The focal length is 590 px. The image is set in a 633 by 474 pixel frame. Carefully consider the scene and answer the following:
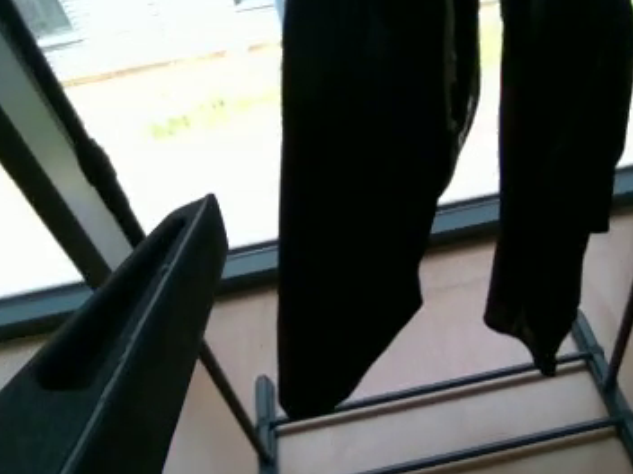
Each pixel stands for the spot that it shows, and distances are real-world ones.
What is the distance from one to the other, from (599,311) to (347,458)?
2.270ft

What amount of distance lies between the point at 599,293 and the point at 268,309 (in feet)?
2.788

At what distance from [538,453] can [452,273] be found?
52.4 cm

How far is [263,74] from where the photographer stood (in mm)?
1228

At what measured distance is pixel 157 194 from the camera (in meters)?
1.443

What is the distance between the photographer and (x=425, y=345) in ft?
4.529

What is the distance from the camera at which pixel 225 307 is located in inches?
63.00

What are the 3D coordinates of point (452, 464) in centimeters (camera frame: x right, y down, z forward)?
(28.0, 46.7, 116.8)

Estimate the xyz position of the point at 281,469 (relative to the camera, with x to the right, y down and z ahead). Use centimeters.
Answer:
(-6.9, 49.2, 125.6)

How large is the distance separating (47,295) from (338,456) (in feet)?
3.013

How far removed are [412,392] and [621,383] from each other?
1.510 feet

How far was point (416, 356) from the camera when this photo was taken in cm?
136.5

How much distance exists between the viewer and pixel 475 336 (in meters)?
1.365

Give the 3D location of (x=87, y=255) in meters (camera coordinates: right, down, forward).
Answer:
(-0.365, 0.030, 1.010)

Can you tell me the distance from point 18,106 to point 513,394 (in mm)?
1063

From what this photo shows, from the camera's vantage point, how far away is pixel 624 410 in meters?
1.141

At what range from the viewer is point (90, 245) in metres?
0.992

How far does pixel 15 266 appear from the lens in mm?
1627
